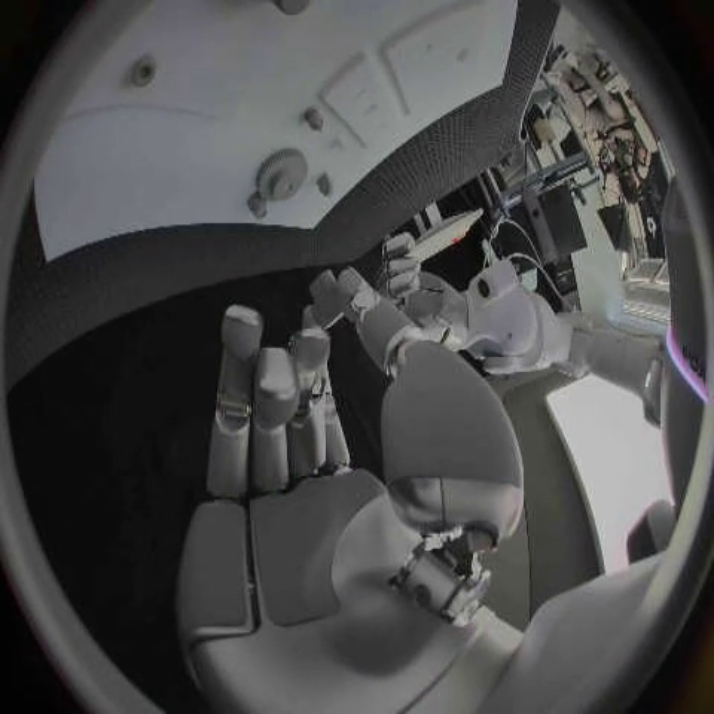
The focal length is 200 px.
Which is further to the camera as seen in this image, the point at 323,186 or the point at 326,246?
the point at 326,246

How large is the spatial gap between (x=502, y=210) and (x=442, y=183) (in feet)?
2.443

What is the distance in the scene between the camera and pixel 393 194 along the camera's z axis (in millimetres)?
395

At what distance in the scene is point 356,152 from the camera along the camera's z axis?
0.709 ft

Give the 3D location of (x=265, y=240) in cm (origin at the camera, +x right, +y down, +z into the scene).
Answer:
(-14.6, -15.7, 30.0)

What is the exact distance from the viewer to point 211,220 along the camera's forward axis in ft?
0.586

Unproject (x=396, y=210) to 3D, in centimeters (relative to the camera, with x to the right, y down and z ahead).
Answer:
(12.6, -32.3, 49.2)

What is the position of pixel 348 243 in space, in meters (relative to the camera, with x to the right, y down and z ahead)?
(-0.007, -0.267, 0.558)

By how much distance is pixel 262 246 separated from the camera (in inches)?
12.24

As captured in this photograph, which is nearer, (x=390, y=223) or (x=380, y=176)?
(x=380, y=176)

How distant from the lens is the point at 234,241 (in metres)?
0.247

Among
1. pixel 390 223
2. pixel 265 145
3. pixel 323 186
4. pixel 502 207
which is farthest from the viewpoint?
pixel 502 207

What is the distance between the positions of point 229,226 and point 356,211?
275 mm

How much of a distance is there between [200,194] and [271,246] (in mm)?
197

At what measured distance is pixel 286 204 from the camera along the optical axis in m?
0.244

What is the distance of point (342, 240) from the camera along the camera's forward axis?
50.6 cm

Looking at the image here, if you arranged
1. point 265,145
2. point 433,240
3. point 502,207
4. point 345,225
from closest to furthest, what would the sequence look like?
point 265,145 < point 345,225 < point 502,207 < point 433,240

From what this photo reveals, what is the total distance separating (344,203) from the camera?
0.336 meters

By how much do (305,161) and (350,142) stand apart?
62 mm

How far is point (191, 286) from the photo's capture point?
253mm

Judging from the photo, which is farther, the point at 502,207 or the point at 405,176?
the point at 502,207

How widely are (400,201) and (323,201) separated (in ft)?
0.871

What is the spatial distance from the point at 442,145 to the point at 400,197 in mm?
164
